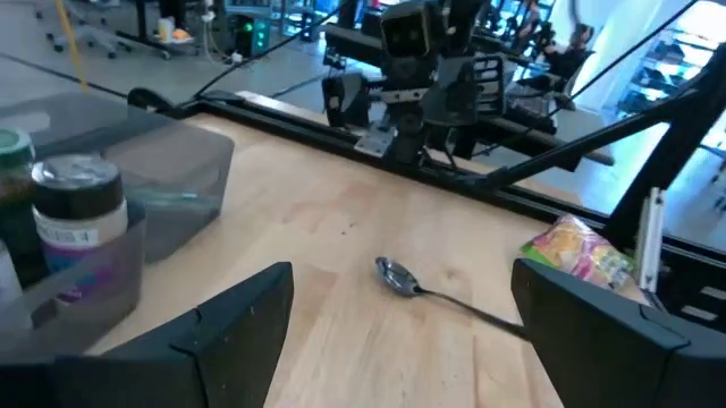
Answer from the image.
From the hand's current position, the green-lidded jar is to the left.
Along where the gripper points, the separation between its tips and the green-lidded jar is 13.0 centimeters.
